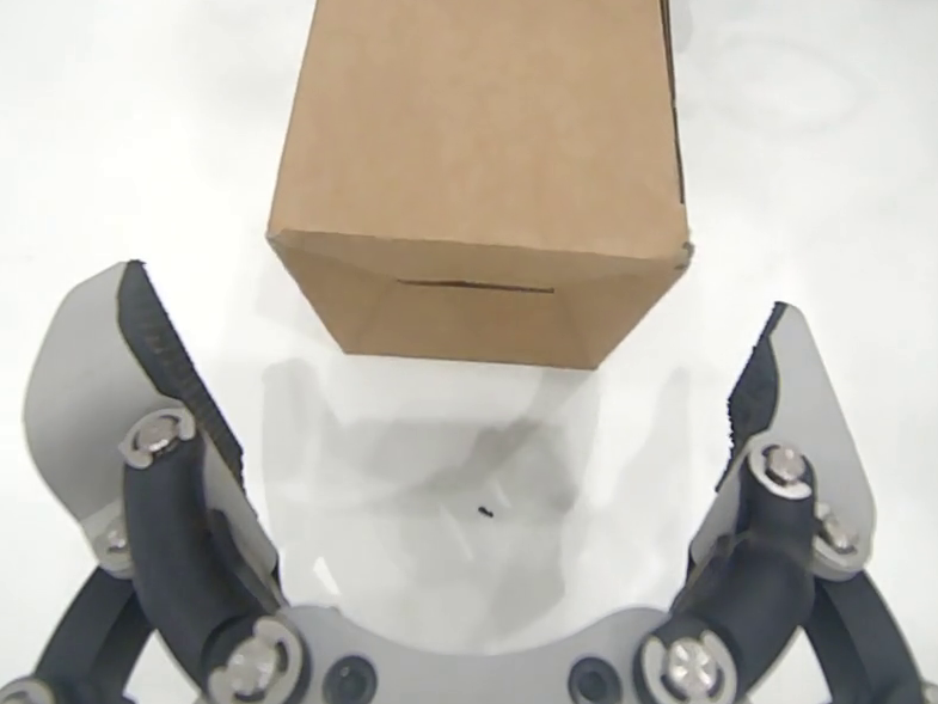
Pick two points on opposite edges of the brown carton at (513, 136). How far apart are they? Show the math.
Real size ≈ 8.1 cm
Endpoints: (291, 122), (678, 148)
Apparent size = sqrt((678 - 291)^2 + (148 - 122)^2) = 388 px
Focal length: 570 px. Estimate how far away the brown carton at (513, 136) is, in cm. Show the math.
Depth = focal length * real size / apparent size = 570 * 8.1 / 388 = 11.9 cm
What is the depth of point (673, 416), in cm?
17.8
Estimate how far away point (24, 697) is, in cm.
6.3
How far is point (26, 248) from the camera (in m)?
0.187
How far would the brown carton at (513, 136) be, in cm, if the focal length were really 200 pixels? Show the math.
Depth = focal length * real size / apparent size = 200 * 8.1 / 388 = 4.2 cm
